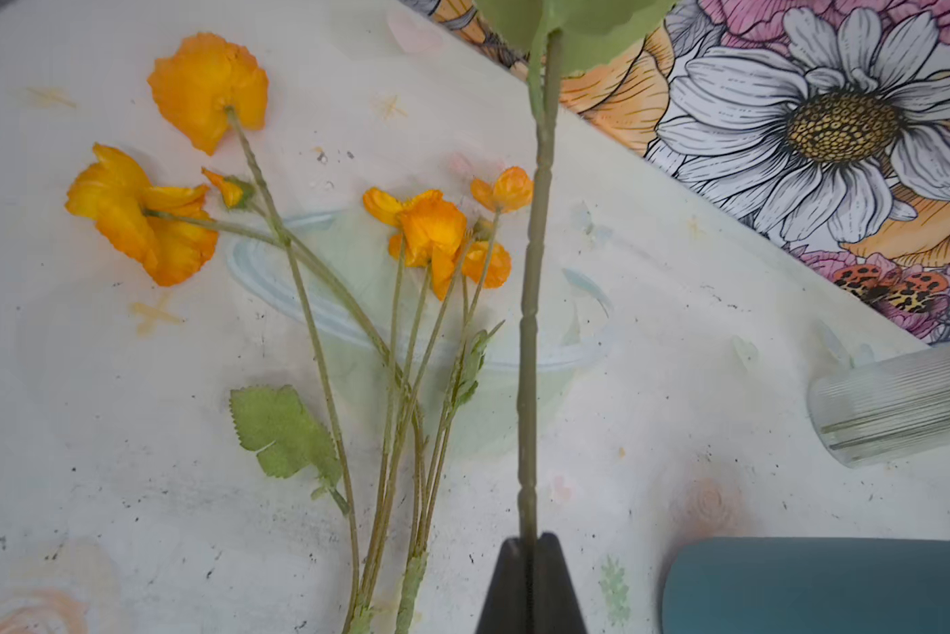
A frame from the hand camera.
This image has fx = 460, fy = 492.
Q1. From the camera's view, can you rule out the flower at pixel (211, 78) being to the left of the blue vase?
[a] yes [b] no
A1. b

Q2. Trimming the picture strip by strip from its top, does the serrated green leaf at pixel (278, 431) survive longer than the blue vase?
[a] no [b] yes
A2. a

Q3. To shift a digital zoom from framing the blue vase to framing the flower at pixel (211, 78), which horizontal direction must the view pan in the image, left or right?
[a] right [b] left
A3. b

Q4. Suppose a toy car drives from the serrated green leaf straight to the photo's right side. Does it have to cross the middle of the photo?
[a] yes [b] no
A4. a

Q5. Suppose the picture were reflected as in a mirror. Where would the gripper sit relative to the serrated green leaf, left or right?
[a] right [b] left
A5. b

